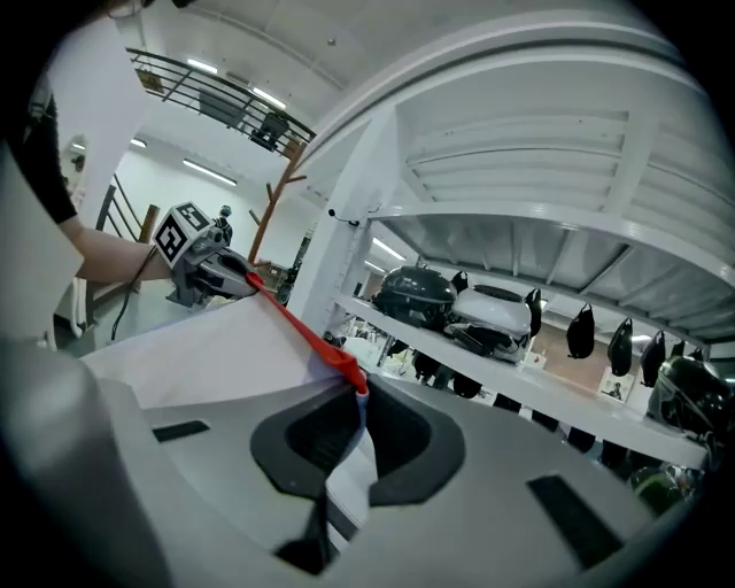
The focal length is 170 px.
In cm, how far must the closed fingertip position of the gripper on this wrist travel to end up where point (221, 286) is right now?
25.7

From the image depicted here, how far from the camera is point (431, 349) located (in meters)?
0.438

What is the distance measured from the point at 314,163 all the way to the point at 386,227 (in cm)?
163.5

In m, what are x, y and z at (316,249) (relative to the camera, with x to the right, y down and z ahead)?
(-0.254, -0.197, 0.846)

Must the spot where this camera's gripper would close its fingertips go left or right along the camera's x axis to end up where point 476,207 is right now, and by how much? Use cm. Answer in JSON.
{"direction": "right", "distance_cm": 33.3}

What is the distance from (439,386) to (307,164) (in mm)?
3687

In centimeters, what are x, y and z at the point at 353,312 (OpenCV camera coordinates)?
(-5.5, 9.6, 68.6)

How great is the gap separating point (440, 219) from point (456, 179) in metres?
1.516

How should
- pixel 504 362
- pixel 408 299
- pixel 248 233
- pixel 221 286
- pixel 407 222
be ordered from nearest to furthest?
pixel 221 286 → pixel 504 362 → pixel 408 299 → pixel 407 222 → pixel 248 233

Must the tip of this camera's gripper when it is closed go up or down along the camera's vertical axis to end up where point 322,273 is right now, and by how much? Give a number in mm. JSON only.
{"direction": "up", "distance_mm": 123}

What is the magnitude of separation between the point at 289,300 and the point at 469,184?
2.027 metres

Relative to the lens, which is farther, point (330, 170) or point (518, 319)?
point (330, 170)

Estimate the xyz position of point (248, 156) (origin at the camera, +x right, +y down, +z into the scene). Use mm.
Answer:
(-2055, -2298, 2235)

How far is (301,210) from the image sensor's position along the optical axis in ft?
13.579

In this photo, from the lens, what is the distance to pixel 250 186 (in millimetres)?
3212

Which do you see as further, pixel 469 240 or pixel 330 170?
pixel 330 170

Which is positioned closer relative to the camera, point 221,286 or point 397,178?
point 221,286

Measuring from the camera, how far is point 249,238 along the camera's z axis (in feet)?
11.484

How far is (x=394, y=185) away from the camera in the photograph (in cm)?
95.0

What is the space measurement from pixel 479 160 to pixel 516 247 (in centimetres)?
127.1

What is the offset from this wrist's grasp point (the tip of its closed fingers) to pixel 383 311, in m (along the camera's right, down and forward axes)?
(0.064, 0.029, 0.504)

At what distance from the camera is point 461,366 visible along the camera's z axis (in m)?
0.372

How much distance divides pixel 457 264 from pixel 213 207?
456.9 centimetres

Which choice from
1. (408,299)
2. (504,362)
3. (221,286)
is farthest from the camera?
(408,299)

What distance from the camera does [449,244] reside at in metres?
0.789

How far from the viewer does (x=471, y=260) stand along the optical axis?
902mm

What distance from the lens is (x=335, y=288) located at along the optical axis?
826mm
